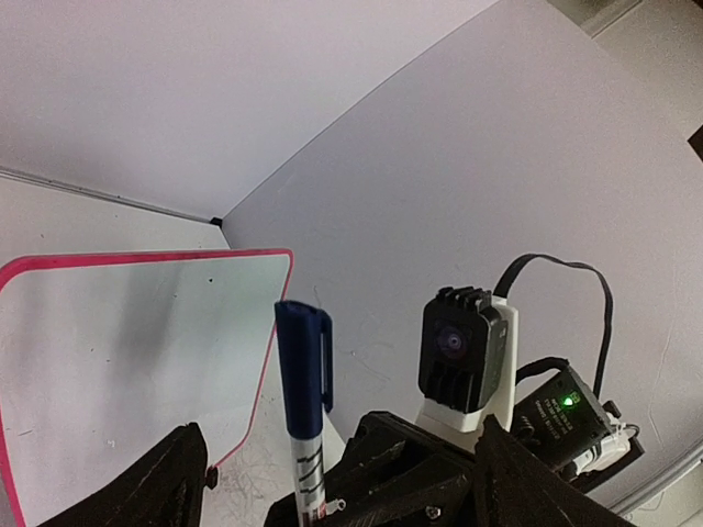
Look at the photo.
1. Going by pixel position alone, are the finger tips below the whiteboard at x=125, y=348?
Yes.
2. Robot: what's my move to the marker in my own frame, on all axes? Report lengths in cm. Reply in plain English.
The move is 1.0 cm to the left, 3.2 cm up and 1.4 cm forward.
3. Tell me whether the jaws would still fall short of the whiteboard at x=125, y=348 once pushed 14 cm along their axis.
no
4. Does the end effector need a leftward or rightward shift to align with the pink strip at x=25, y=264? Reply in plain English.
Left!
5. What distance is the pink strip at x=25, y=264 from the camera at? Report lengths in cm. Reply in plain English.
Depth: 13.0 cm.
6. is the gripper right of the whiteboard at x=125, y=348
yes
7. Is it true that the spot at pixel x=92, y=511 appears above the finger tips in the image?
No.
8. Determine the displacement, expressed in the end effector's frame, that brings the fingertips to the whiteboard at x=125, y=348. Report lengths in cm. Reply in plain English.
In the end effector's own frame, reaching the whiteboard at x=125, y=348 takes a move of 14.2 cm to the left, 5.8 cm down and 10.3 cm forward.
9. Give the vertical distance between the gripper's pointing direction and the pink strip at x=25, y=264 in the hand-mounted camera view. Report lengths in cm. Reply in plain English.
2.8 cm up in the tool frame.
